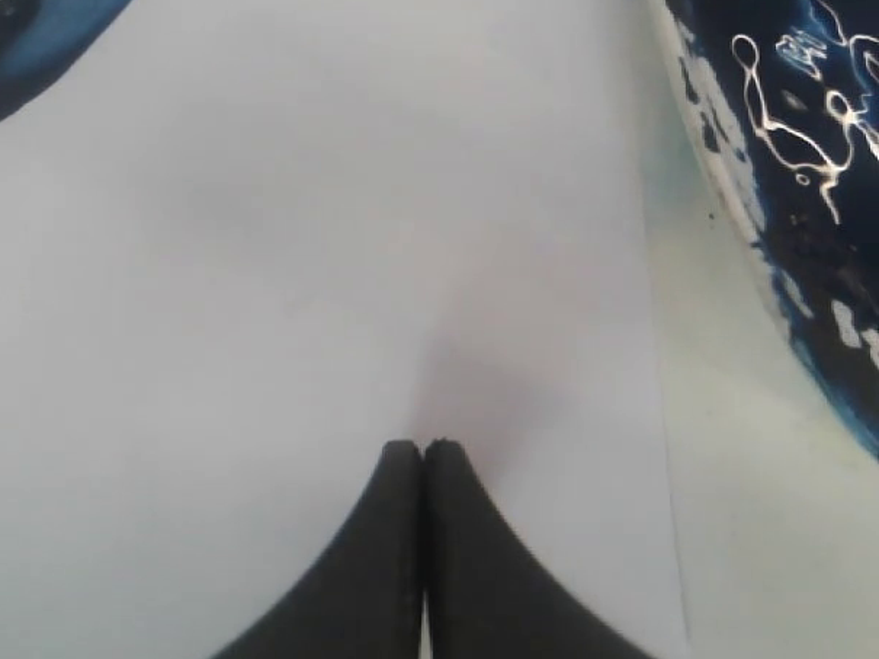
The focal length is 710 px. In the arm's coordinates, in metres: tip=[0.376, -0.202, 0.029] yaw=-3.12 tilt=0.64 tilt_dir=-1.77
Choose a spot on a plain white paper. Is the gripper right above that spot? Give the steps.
Plain white paper: pixel (313, 278)
Spot straight below the gripper: (410, 494)
Gap right in the picture ≈ -0.019 m
Gap up in the picture ≈ 0.040 m
Picture right, in the arm's axes = (cos(yaw), sin(yaw)) = (cos(-3.12), sin(-3.12)) = (-1.000, -0.022)
Picture up, in the arm's axes = (-sin(yaw), cos(yaw)) = (0.022, -1.000)
Move = gap right × picture right + gap up × picture up = -0.019 × (-1.000, -0.022) + 0.040 × (0.022, -1.000) = (0.020, -0.040) m
Goal = tip + move = (0.376, -0.202) + (0.020, -0.040) = (0.396, -0.242) m
Length of the move = √(0.020² + (-0.040)²) = 0.045 m
Lined up (within 0.02 m)? 0.045 ≥ 0.02, so no
